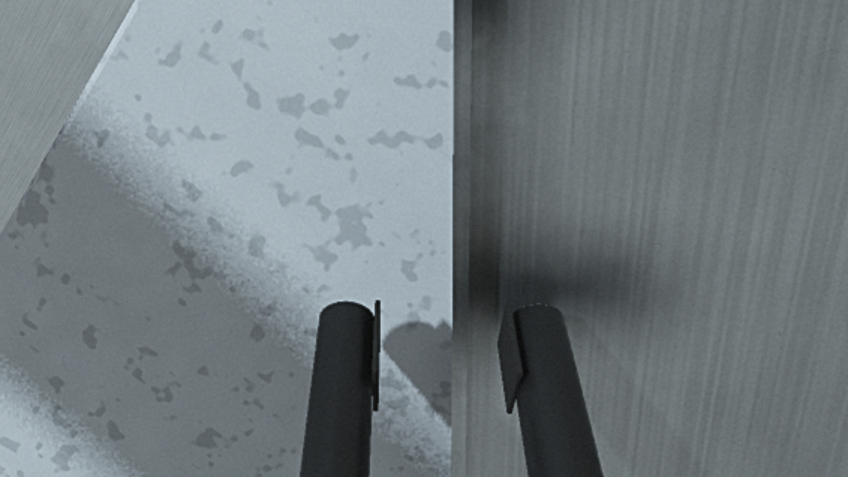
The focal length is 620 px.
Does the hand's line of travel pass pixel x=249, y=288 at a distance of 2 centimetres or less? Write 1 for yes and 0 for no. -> 0
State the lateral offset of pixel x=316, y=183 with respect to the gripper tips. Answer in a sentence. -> To be in line with pixel x=316, y=183, the fingertips should slide 2.6 centimetres to the left.
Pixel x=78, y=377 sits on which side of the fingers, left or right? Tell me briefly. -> Measured against the claw, pixel x=78, y=377 lies left.
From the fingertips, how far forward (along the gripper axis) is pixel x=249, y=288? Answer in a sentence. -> The approach depth from the fingertips to pixel x=249, y=288 is about 1.3 centimetres.
